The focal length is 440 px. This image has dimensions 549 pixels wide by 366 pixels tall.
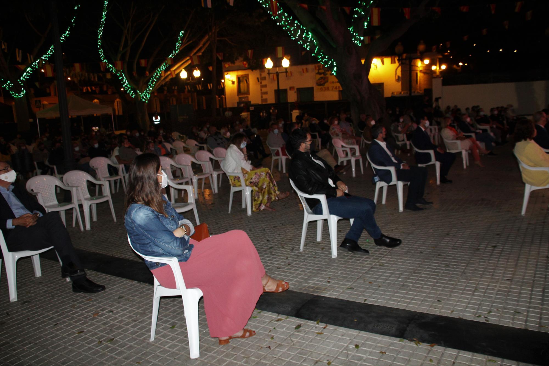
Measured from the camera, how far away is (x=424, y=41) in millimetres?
21719

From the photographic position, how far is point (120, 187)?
11195mm

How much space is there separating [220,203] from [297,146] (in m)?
3.54

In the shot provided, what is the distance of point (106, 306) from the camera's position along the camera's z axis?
414 cm

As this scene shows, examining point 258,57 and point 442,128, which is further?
point 258,57

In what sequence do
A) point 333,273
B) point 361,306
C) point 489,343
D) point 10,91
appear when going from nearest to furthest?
point 489,343 → point 361,306 → point 333,273 → point 10,91

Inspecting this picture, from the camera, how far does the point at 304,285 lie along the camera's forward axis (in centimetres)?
427

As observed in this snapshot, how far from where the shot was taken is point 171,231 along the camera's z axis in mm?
3238

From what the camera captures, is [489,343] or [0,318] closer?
[489,343]

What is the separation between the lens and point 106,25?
22344mm

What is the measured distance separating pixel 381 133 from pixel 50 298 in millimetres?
5004

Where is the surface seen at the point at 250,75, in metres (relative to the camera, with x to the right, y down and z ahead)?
(-1.95, -8.81, 35.91)

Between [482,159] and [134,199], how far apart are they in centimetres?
1077

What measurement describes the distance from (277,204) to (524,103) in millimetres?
18347

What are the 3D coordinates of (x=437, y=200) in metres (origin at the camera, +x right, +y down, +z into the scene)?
(2.76, 0.30, 7.40)

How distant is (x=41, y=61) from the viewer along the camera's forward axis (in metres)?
21.0

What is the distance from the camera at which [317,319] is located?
3547 mm

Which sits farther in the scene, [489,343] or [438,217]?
[438,217]

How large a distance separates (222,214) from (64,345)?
4218 millimetres

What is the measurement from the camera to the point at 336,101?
25.1 metres

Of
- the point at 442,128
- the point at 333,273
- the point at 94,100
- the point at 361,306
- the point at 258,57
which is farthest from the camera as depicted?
the point at 94,100

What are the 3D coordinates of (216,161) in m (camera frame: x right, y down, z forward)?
(-1.84, -0.67, 13.95)

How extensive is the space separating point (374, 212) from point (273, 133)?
721 centimetres
